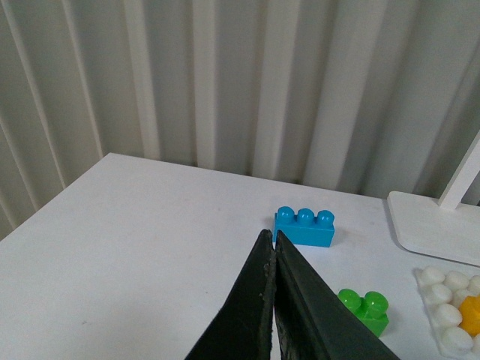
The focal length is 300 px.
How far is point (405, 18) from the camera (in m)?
0.517
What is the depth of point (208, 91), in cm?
62.6
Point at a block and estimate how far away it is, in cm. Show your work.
Location: (305, 229)
Edge pixels: (274, 223), (333, 229)
Size in pixels = sqrt((333 - 274)^2 + (229 - 223)^2) = 59 px
Real size ≈ 9.6 cm
Depth = focal length * real size / size in pixels = 300 * 9.6 / 59 = 48.8 cm
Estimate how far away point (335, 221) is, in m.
0.562
